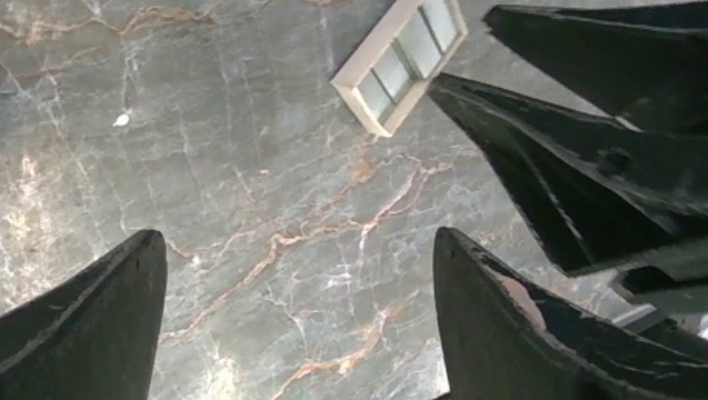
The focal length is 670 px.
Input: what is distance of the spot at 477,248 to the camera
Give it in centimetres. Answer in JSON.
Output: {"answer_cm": 12.7}
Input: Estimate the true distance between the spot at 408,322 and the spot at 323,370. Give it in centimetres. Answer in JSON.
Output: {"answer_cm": 5.3}
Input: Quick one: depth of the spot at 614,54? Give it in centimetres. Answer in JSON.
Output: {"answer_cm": 21.0}
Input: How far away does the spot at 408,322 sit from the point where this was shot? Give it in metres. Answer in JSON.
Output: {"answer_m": 0.327}
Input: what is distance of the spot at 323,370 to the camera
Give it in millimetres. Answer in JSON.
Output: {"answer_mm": 294}
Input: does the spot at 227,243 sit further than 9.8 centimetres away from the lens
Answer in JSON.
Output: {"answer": true}
